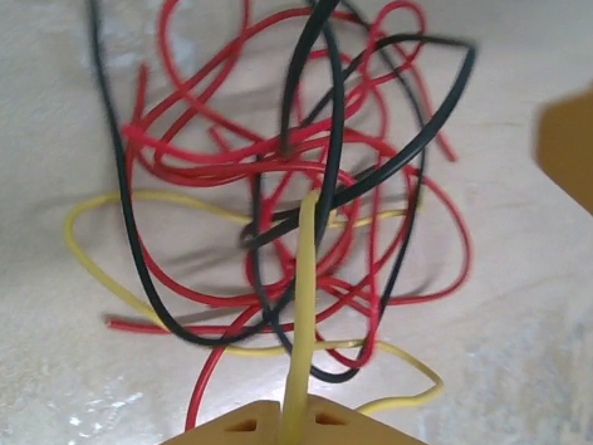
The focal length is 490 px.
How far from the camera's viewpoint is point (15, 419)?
0.158 meters

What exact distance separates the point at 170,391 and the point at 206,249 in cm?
5.6

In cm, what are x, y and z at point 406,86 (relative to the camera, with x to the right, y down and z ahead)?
(5.2, -6.5, 23.8)

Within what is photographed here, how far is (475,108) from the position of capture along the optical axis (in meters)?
0.261

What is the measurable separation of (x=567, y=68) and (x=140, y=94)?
25.2 centimetres

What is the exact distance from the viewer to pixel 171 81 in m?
0.185

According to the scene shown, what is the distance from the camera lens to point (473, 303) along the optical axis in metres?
0.256

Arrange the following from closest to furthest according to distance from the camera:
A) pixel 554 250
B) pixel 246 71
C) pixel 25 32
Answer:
pixel 25 32 < pixel 246 71 < pixel 554 250

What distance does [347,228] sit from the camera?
21.5 centimetres

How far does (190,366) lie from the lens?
18.6 cm

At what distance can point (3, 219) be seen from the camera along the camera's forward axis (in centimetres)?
15.8

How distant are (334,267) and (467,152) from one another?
101mm

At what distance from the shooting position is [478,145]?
261 mm

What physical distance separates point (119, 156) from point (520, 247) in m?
0.216

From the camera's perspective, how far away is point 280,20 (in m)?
0.209

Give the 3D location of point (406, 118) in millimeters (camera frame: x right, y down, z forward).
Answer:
(53, -50, 239)

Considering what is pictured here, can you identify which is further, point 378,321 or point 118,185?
point 378,321

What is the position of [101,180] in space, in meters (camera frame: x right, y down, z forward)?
(-0.070, -0.015, 0.173)

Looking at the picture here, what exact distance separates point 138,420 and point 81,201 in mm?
83

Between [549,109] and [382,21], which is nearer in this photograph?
[549,109]

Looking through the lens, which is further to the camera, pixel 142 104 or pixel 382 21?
pixel 382 21

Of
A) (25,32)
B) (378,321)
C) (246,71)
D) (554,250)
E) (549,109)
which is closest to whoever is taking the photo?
(549,109)

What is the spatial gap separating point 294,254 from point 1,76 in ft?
0.407
